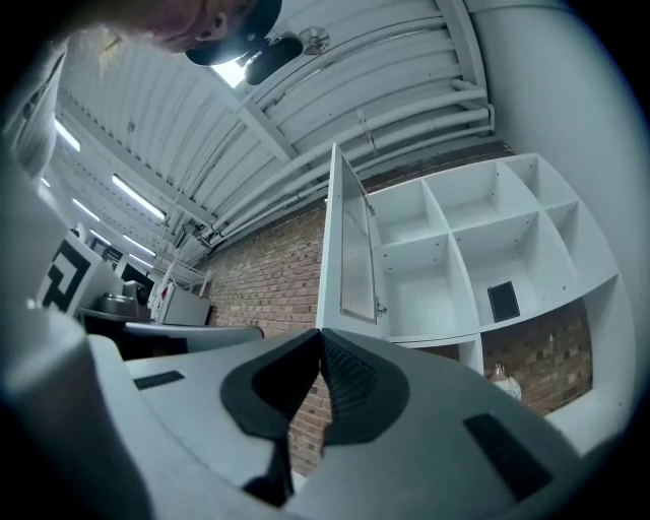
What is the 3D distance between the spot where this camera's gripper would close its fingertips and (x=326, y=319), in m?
0.111

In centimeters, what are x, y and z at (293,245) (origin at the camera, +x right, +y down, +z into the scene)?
(-27.9, -10.1, 135.0)

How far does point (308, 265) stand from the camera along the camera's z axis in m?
1.124

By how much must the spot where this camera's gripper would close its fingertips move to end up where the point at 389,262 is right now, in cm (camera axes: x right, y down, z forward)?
(27.9, -2.8, 50.3)

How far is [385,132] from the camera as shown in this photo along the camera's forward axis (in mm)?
1108

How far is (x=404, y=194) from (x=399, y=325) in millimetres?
595

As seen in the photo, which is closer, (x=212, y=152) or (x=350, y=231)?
(x=350, y=231)

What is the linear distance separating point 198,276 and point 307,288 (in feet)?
7.658

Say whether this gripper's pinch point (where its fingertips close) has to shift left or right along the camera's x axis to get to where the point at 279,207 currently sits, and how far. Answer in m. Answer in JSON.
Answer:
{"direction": "left", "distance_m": 0.472}

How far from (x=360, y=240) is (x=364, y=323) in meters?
0.219

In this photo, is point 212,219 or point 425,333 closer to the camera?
point 425,333

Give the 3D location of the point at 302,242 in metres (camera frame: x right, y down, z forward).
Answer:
(-0.190, -0.123, 1.304)

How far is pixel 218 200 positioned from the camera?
2.017 metres

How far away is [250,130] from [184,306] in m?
2.033

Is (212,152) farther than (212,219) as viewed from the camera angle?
No

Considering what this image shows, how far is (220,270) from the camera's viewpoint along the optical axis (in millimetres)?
2077

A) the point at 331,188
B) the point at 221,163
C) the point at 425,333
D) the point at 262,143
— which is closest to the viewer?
the point at 331,188

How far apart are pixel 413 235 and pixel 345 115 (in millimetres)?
1224

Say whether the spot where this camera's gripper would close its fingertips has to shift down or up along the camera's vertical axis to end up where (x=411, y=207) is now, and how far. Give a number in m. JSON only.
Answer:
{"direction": "up", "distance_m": 0.307}

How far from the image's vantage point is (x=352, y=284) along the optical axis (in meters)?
0.311

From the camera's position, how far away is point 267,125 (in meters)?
1.076

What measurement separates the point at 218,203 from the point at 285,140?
1.545m

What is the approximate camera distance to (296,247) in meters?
1.312

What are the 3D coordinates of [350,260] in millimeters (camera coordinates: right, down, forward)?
(58, 9, 331)

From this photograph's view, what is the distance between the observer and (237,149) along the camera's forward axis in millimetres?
1362

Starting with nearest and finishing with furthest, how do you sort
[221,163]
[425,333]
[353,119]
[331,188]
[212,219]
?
[331,188] < [425,333] < [353,119] < [221,163] < [212,219]

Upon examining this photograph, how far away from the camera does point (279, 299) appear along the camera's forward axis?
1.115 metres
